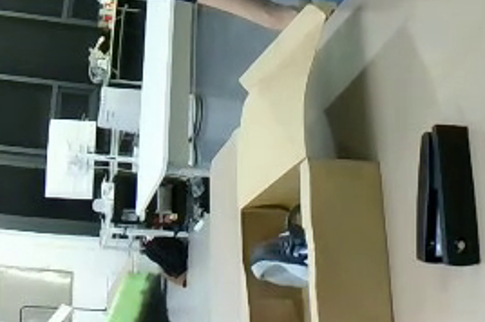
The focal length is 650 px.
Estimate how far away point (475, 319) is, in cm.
51.4
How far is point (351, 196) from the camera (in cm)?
67.4
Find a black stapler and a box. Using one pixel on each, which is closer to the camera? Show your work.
Black stapler: at (446, 196), depth ≈ 52.9 cm
Box: at (285, 145), depth ≈ 73.5 cm
Compare the depths: 52.9 < 73.5
Closer to the camera: black stapler
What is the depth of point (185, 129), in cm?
214.1
